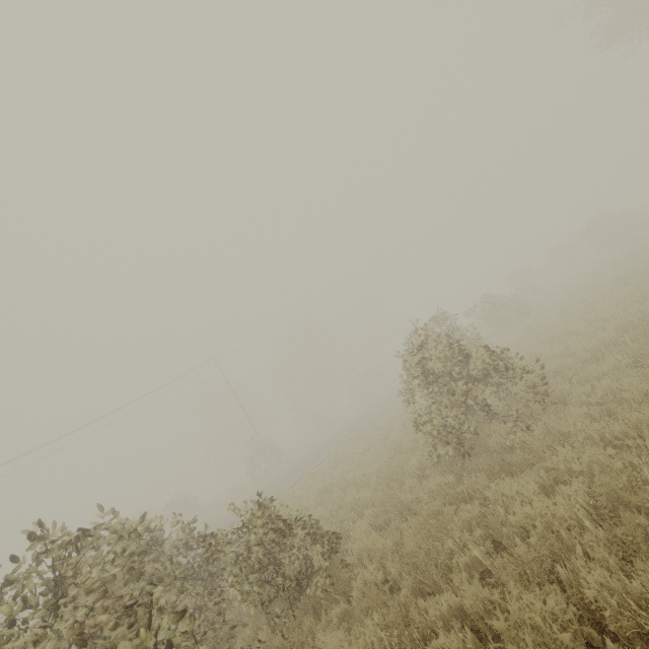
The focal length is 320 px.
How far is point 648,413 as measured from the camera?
4266mm

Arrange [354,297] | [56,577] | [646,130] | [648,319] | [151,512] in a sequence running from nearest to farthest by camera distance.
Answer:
[56,577], [648,319], [151,512], [354,297], [646,130]

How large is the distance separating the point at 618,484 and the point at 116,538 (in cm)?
691

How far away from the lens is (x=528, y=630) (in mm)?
2740

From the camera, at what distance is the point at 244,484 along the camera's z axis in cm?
3070

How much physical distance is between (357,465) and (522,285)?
1015 inches

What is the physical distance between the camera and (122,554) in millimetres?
4773

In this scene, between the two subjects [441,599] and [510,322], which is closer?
[441,599]

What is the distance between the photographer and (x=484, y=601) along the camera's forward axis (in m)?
3.60

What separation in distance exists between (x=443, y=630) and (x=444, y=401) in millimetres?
4373

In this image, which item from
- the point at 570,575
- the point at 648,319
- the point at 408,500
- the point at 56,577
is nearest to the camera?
the point at 570,575

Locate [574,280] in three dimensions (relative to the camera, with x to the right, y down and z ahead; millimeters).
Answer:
(18524, -3269, 24047)

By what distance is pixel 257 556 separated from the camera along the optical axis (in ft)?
18.9

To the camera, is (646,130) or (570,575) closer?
(570,575)

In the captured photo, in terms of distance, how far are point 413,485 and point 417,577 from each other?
331cm

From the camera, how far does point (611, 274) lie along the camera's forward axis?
1656cm

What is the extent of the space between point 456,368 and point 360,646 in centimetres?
494

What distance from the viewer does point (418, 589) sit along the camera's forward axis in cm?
456

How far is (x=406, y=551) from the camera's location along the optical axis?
4.52 metres

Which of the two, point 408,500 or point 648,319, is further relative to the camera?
point 648,319

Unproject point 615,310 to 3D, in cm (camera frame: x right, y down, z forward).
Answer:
(891, -42, 995)

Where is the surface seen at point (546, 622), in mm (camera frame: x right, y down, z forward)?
(1896, 2547, 2777)
